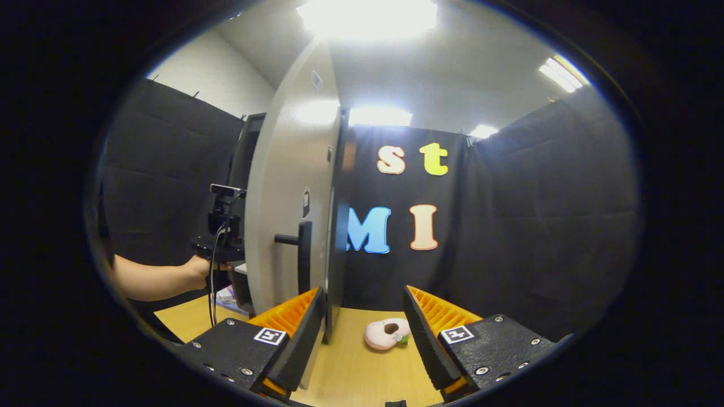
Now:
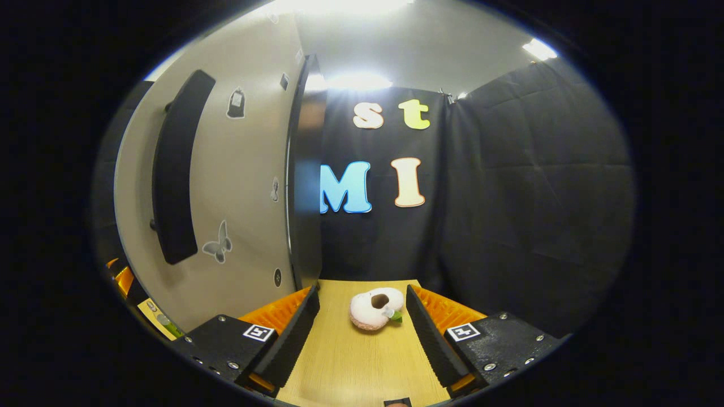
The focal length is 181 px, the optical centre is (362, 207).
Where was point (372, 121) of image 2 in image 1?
[394, 166]
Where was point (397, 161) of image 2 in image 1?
[416, 207]
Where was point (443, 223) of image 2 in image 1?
[452, 264]
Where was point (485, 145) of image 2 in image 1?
[495, 195]
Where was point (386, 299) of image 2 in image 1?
[396, 327]
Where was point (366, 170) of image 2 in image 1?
[387, 215]
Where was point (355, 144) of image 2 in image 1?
[378, 190]
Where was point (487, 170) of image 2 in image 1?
[495, 219]
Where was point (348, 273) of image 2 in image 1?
[363, 303]
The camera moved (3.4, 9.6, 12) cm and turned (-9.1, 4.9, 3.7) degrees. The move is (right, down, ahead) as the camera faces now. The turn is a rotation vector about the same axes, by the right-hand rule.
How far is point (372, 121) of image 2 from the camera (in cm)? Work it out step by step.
In image 1: (394, 166)
Lens distortion: too large to triangulate
Depth: about 96.2 cm
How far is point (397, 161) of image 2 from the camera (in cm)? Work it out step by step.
In image 1: (416, 207)
Lens distortion: too large to triangulate
Depth: about 93.5 cm
